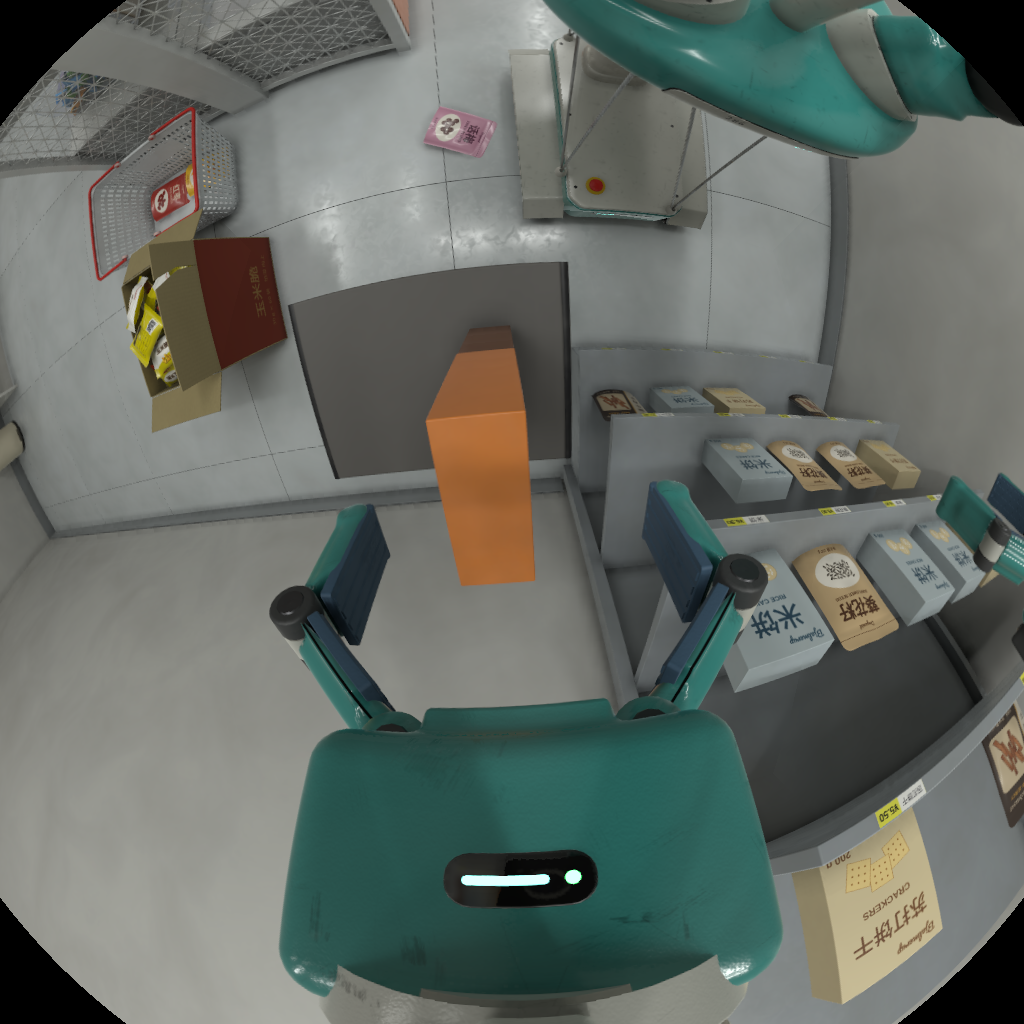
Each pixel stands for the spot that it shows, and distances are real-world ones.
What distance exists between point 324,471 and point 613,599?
1113 mm

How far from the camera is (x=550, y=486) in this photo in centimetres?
133.9

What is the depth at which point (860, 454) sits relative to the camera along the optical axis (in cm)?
75.0

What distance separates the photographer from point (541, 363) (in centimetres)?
51.2

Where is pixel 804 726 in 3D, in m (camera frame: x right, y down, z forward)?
(0.591, 0.434, 0.537)

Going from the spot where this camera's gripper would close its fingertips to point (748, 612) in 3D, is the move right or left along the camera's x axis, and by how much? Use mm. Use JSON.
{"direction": "right", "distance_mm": 63}

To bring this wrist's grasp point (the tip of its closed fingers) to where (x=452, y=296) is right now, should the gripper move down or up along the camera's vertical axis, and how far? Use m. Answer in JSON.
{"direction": "up", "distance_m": 0.287}

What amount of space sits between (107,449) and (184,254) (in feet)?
4.909

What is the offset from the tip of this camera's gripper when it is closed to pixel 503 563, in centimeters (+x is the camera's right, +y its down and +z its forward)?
(-0.6, 3.3, 13.0)

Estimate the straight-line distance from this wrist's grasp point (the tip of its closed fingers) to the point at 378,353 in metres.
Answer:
0.462

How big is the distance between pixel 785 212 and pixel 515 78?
37.40 inches

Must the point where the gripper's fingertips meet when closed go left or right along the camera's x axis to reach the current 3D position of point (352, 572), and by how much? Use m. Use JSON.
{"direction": "left", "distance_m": 0.048}

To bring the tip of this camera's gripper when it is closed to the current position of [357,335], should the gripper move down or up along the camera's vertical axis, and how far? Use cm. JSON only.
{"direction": "up", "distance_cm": 25.0}

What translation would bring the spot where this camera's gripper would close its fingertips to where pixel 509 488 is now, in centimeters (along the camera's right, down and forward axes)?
(-0.2, -1.7, 9.4)

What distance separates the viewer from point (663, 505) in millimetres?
117

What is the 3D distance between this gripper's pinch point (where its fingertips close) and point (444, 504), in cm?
10.8

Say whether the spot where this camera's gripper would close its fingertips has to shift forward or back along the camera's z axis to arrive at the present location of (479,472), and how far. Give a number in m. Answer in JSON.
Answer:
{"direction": "forward", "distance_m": 0.087}

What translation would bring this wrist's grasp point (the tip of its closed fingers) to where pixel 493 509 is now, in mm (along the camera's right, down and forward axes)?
(-12, -4, 103)

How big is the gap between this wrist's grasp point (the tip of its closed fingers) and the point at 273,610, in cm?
8.4

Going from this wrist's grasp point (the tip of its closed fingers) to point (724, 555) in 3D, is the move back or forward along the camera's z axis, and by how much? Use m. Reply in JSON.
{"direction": "back", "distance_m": 0.041}
